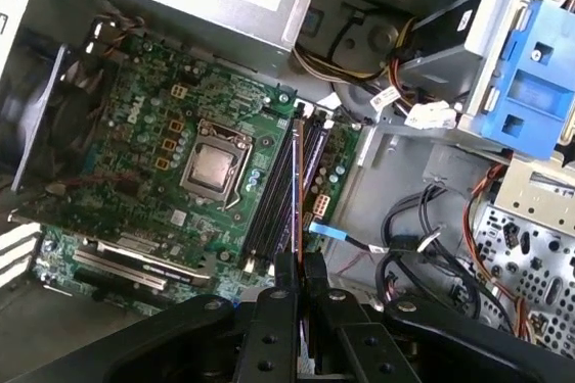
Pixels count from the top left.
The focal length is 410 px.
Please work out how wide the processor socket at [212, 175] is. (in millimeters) 50 millimeters
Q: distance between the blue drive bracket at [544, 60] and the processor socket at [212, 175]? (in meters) 0.263 meters
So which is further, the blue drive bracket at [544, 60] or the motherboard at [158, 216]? The motherboard
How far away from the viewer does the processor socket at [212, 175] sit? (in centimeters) 37.0 centimeters
